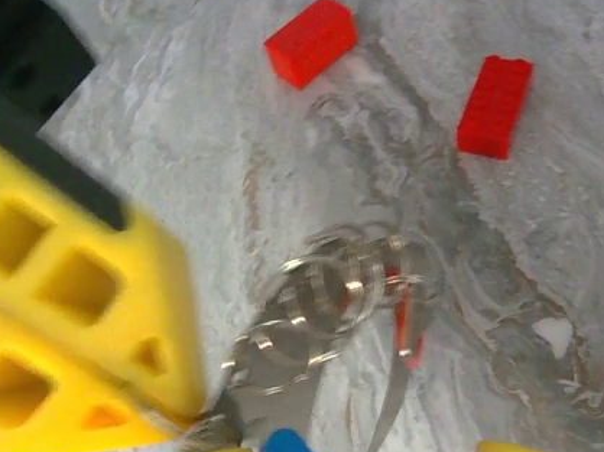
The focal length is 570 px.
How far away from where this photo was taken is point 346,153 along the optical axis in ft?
1.211

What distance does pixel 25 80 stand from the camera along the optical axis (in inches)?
5.32

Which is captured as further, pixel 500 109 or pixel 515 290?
pixel 500 109

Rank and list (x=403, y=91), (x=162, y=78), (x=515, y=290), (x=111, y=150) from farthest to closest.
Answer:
1. (x=162, y=78)
2. (x=111, y=150)
3. (x=403, y=91)
4. (x=515, y=290)

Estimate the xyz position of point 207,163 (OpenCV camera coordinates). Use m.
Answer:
(-0.064, -0.042, 0.397)

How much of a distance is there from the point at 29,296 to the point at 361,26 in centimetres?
38.6

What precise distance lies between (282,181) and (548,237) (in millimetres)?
168

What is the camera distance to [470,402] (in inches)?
10.49

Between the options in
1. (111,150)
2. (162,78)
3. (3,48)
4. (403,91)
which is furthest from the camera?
(162,78)

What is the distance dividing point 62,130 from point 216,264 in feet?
0.634

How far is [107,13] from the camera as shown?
52.4cm

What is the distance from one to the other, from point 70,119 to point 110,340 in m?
0.410

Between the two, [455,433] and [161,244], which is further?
[455,433]

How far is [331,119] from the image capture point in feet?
1.275

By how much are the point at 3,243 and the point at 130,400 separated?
32 mm

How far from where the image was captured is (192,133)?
16.42 inches

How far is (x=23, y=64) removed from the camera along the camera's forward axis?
13.3 centimetres

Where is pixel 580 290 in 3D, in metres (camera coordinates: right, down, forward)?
(0.145, 0.034, 0.279)

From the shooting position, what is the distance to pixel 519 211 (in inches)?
12.33

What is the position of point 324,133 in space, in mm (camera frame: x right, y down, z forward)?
(16, -62, 383)

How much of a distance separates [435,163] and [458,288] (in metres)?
0.086

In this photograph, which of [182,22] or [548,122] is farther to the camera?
[182,22]

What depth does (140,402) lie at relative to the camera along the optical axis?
9.4 cm
